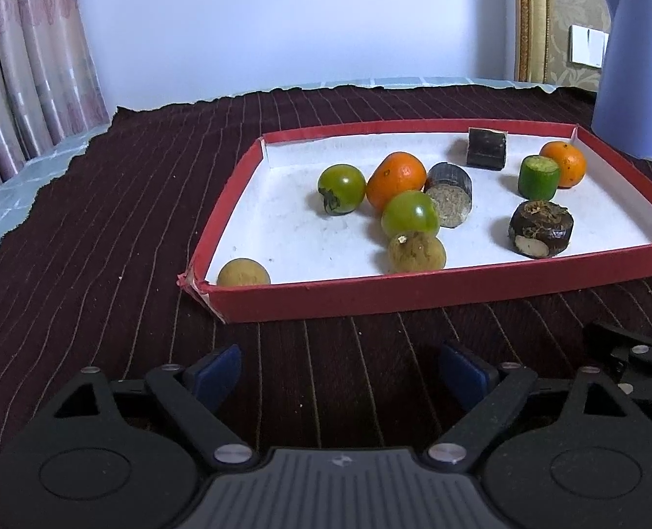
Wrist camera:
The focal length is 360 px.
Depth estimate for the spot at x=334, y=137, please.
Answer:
About 30.7 cm.
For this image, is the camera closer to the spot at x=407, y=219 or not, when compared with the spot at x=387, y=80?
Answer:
yes
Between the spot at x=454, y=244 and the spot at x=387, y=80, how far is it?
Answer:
Around 50.1 cm, point to point.
